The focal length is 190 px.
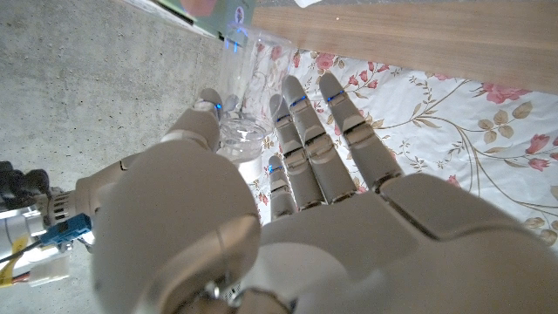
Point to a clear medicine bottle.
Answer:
[240,123]

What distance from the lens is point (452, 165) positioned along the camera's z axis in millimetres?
378

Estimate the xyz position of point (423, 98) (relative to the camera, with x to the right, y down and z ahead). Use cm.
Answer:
(30.7, -12.2, 40.3)

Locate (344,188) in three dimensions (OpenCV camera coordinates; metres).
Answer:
(0.036, 0.013, 0.100)

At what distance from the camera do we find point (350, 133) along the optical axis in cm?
10.6

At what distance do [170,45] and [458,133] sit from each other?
0.823 m

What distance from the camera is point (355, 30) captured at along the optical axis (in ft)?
1.052

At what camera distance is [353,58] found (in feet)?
1.649

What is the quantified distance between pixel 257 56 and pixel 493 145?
45.4cm

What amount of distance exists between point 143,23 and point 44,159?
473 millimetres

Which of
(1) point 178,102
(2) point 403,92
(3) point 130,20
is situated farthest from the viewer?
(1) point 178,102

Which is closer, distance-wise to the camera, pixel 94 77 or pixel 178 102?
pixel 94 77

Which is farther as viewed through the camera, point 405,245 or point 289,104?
point 289,104

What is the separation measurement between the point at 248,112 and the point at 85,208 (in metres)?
0.174

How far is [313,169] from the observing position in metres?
0.115

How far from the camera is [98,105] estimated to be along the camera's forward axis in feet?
1.974

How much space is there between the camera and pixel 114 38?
566 mm

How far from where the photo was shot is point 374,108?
0.472m
